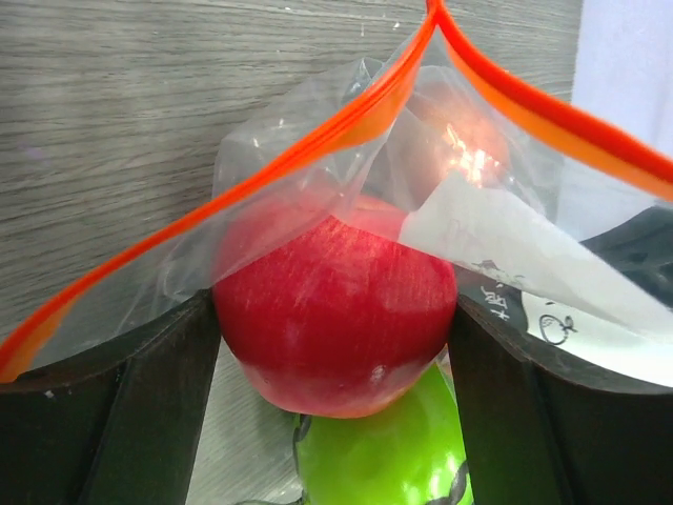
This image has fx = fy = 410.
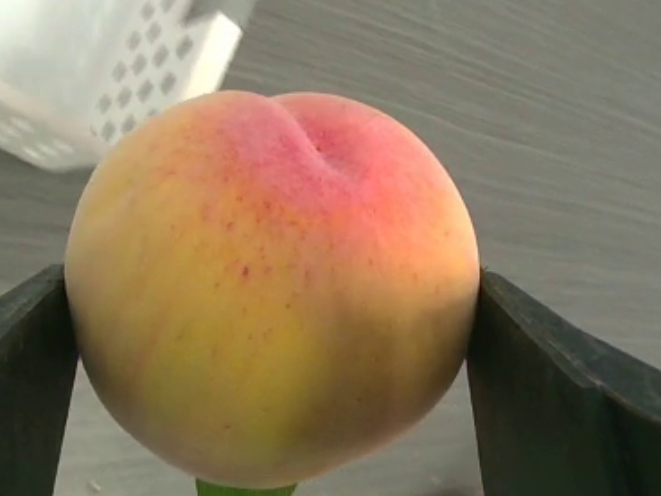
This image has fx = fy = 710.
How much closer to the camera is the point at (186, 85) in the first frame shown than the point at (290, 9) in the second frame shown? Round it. 0.22 m
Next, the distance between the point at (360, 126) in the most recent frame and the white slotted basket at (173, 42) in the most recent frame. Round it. Approx. 0.15 m
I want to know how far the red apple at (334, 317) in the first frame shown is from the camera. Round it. Approx. 0.11 m
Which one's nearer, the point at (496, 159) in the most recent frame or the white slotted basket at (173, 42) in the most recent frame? The white slotted basket at (173, 42) in the most recent frame
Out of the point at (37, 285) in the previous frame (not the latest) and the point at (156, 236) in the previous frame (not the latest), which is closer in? The point at (37, 285) in the previous frame (not the latest)
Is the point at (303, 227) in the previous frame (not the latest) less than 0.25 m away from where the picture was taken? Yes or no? Yes
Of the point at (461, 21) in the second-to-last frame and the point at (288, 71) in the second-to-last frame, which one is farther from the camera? The point at (461, 21) in the second-to-last frame
